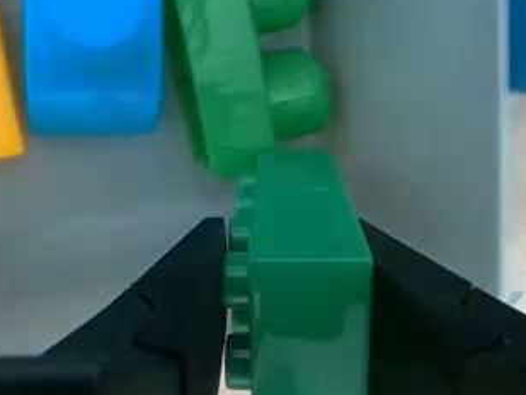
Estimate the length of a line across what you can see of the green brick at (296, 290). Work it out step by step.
True size ≈ 2.2 cm
Opposite edges: (225, 290), (370, 290)
Apparent size = 370 - 225 = 145 px
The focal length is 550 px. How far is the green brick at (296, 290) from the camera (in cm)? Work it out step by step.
Depth = focal length * true size / apparent size = 550 * 2.2 / 145 = 8.3 cm
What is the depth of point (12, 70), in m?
0.149
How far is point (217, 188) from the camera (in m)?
0.181
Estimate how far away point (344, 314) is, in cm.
8.2
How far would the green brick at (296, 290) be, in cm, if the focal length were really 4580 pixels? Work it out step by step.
Depth = focal length * true size / apparent size = 4580 * 2.2 / 145 = 69.5 cm
